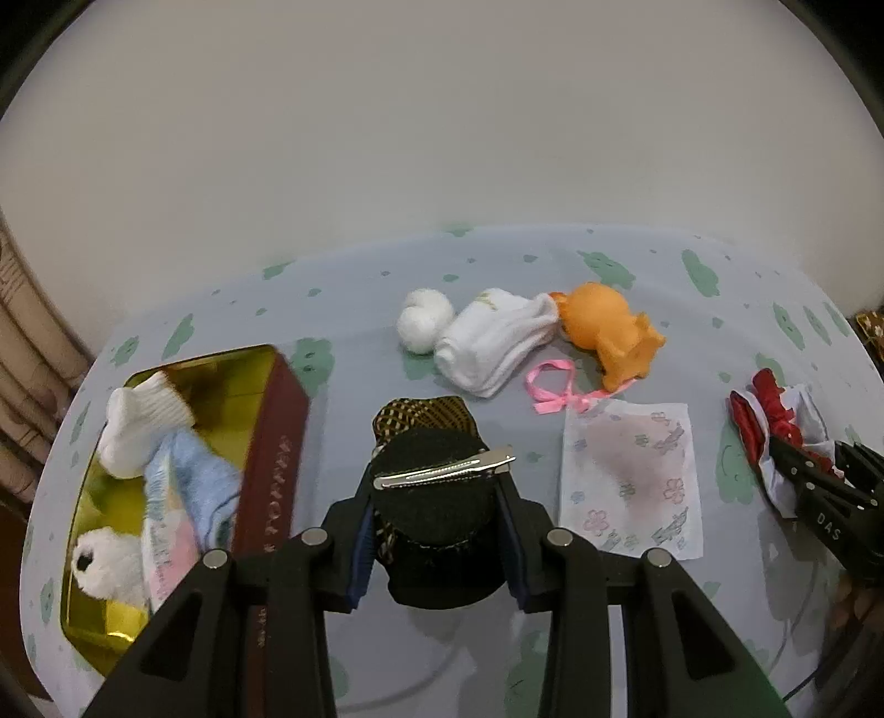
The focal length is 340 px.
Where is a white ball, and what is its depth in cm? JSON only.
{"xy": [428, 312], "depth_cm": 22.6}
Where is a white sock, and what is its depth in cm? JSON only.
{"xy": [498, 327], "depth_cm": 19.8}
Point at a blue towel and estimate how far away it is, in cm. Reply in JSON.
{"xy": [210, 482], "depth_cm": 15.7}
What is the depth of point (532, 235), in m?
0.317
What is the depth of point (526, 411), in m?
0.203
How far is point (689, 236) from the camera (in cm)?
30.1
